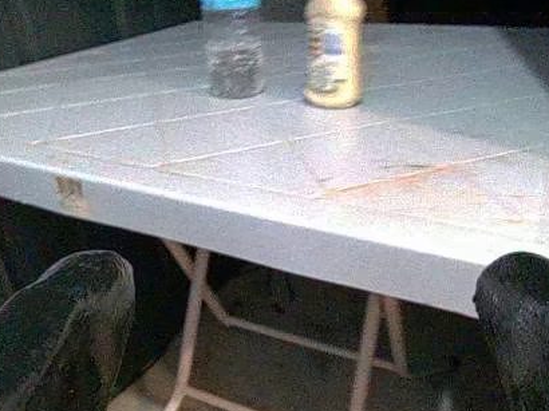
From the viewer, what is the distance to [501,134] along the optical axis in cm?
42.8

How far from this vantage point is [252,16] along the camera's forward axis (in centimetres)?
54.1

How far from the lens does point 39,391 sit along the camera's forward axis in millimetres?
61

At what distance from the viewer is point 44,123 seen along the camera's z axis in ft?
1.63

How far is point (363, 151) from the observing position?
412mm

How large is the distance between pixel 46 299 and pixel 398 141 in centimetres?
38.2

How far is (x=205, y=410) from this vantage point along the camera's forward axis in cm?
109.3

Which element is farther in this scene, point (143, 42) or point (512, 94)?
point (143, 42)

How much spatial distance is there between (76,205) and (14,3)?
50.9cm

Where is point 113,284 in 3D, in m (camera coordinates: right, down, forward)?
(-0.025, 0.012, 0.084)

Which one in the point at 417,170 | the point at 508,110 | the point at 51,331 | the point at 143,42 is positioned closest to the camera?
the point at 51,331

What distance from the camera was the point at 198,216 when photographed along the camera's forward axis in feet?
1.17

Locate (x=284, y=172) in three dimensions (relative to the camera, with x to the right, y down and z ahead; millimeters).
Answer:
(7, -23, 386)

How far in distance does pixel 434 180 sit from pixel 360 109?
0.15 meters

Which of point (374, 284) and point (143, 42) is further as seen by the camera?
point (143, 42)

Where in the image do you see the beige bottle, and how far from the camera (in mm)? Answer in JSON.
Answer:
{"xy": [334, 35], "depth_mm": 501}

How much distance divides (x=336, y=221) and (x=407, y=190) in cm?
6.0

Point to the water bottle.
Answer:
(230, 14)

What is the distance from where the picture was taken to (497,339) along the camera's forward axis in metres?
0.09
